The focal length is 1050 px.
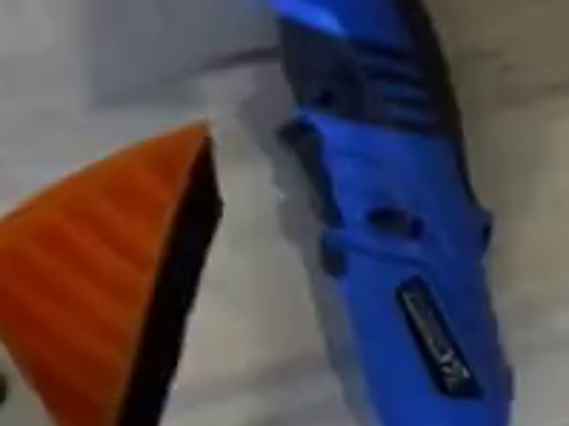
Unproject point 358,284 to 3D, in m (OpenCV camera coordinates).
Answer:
(0.023, 0.021, 0.318)

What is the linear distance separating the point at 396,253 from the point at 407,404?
0.054m

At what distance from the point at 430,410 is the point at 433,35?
4.67 inches

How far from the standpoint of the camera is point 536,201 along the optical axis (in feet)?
1.180

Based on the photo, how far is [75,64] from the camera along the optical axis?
316 mm

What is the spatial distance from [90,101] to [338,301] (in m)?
0.107

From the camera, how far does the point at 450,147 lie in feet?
1.008

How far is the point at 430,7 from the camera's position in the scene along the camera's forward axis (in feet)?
1.071

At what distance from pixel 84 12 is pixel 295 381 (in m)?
0.145

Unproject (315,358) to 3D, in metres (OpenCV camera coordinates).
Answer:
(0.012, 0.050, 0.369)

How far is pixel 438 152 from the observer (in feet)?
1.000

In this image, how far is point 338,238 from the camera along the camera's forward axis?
12.36 inches

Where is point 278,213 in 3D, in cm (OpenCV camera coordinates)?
(-0.1, 0.0, 34.5)

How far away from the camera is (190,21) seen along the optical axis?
1.039ft

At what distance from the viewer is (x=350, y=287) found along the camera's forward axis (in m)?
0.320

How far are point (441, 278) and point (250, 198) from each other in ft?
0.222

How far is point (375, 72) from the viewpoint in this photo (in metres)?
0.292
